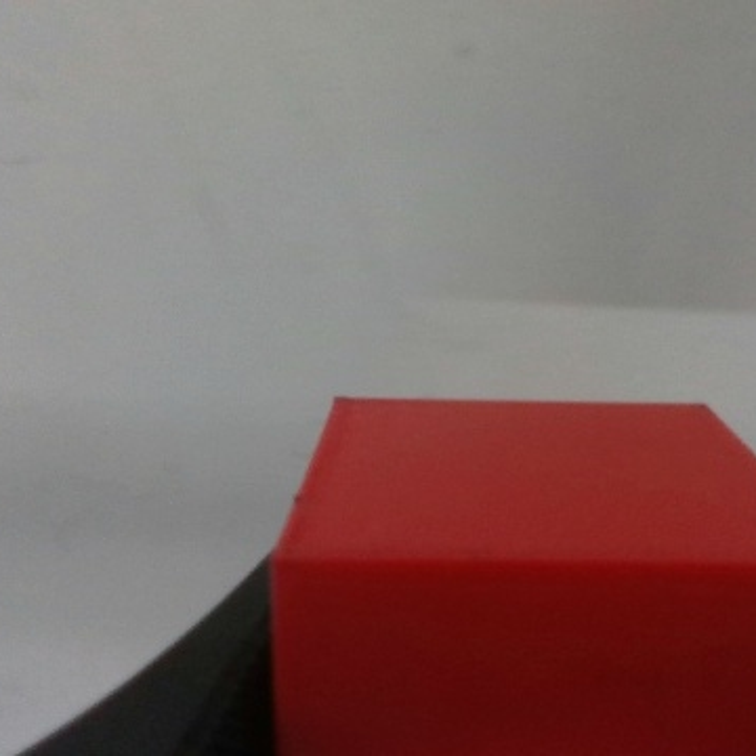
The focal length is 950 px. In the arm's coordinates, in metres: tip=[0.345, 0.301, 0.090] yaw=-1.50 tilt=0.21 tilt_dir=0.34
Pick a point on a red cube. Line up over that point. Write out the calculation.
Red cube: pixel (561, 578)
Spot straight below the gripper: (525, 628)
Error right in the image ~ 0.004 m
Error up in the image ~ 0.015 m
Image right, in the arm's axes = (cos(yaw), sin(yaw)) = (cos(-1.50), sin(-1.50)) = (0.071, -0.997)
Image up, in the arm's axes = (-sin(yaw), cos(yaw)) = (0.997, 0.071)
Move = error right * image right + error up * image up = 0.004 * (0.071, -0.997) + 0.015 * (0.997, 0.071) = (0.015, -0.003) m
Target = tip + move = (0.345, 0.301) + (0.015, -0.003) = (0.360, 0.298) m
Length of the move = sqrt(0.015**2 + (-0.003)**2) = 0.015 m
Lined up before moving (within 0.02 m)? 0.015 < 0.02, so yes
